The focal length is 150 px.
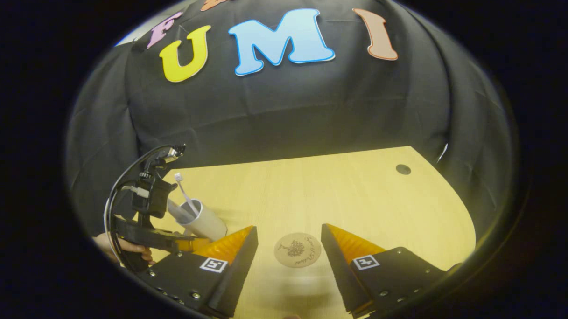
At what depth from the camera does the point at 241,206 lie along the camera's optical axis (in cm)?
37.8

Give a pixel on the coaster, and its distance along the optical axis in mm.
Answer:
(298, 250), 248 mm

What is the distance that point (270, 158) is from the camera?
2.085ft

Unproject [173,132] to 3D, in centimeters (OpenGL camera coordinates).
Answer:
(-56.4, 15.8, -60.6)

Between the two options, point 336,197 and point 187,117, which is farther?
point 187,117

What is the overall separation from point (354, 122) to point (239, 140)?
0.462 meters

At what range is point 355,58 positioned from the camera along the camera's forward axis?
34.4 centimetres

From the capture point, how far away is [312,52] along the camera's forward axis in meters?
0.365

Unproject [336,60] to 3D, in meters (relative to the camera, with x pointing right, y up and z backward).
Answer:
(0.167, 0.366, -0.365)

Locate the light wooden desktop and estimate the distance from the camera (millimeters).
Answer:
(363,193), 345 millimeters

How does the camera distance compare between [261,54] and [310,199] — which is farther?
[261,54]

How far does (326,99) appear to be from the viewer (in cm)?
45.8

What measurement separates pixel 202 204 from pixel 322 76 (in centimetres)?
52.6

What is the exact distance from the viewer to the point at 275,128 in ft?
1.826

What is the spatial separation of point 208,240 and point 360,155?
54.6cm

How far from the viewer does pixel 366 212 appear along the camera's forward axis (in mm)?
294

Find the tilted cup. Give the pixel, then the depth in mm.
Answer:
(204, 226), 241 mm

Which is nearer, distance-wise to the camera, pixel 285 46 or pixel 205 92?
pixel 285 46

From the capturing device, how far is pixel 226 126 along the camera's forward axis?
22.90 inches

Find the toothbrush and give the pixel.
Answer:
(181, 186)

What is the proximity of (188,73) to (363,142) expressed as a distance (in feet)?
2.671
